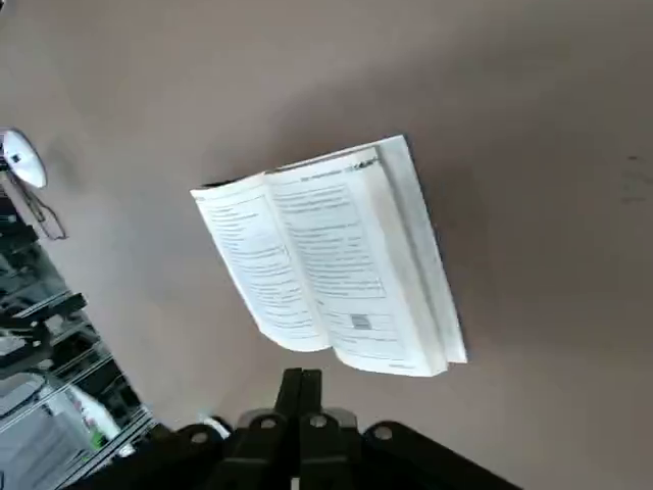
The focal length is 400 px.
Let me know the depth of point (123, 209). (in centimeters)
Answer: 73.3 centimeters
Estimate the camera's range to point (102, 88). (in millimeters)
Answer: 576 millimeters
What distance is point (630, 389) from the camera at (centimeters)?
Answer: 31.8 centimeters
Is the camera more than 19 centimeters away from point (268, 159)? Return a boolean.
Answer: true
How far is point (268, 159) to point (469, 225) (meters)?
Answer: 0.228 meters
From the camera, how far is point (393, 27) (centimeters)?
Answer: 29.2 centimeters
